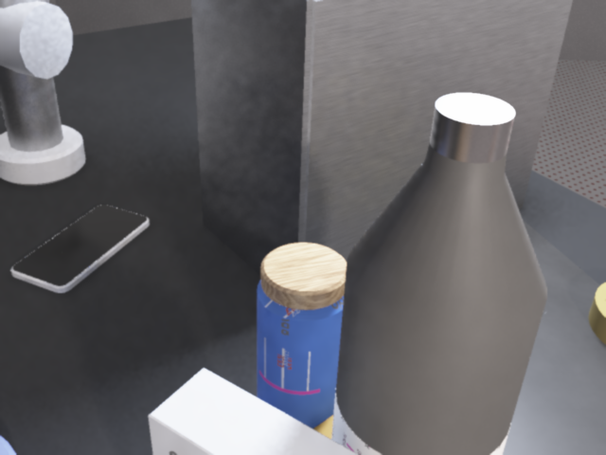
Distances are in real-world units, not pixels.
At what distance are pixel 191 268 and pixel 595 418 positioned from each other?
0.389 meters

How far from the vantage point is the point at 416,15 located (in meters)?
0.561

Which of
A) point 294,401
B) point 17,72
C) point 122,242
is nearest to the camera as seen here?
point 294,401

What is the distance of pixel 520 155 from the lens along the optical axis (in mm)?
758

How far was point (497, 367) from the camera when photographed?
0.928 feet

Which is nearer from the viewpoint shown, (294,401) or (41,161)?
(294,401)

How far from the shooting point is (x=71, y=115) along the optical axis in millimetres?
992

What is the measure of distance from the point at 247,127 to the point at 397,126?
0.436ft

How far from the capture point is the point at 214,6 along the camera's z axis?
0.599 meters

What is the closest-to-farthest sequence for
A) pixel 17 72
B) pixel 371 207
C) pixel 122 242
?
pixel 371 207, pixel 122 242, pixel 17 72

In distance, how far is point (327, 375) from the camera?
1.515ft

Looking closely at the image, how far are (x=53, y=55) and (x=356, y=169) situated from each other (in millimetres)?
394

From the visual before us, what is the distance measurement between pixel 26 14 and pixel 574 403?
0.649 m

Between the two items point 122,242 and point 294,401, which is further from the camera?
point 122,242

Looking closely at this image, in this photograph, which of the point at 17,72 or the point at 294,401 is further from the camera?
the point at 17,72

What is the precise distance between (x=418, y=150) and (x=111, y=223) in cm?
33.6

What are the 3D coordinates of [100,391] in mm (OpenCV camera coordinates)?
(-162, 131, 551)

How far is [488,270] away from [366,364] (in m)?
0.069

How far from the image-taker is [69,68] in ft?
3.760

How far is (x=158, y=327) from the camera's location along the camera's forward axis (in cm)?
61.8

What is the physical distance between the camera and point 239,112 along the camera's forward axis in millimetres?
620

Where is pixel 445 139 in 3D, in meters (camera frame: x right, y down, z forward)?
(0.054, -0.033, 0.261)

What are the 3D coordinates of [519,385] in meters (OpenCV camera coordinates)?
(0.096, 0.070, 0.307)
